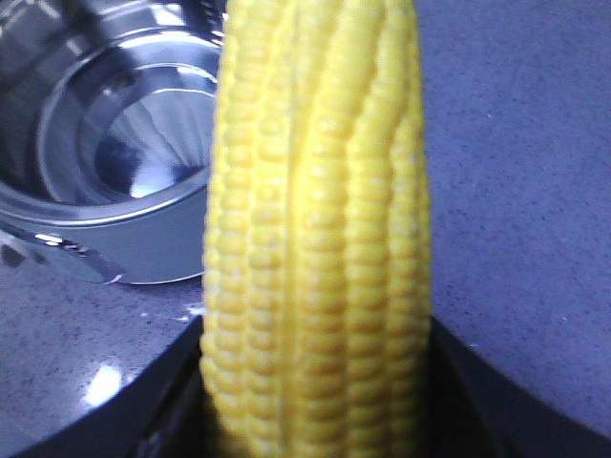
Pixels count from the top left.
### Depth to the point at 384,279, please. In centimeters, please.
8.6 centimeters

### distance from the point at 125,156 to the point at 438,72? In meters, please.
0.294 meters

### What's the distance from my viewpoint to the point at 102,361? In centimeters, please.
36.0 centimeters

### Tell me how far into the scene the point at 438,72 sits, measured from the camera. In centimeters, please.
44.4 centimeters

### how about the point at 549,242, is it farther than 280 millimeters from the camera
yes

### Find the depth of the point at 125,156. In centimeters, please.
40.1 centimeters

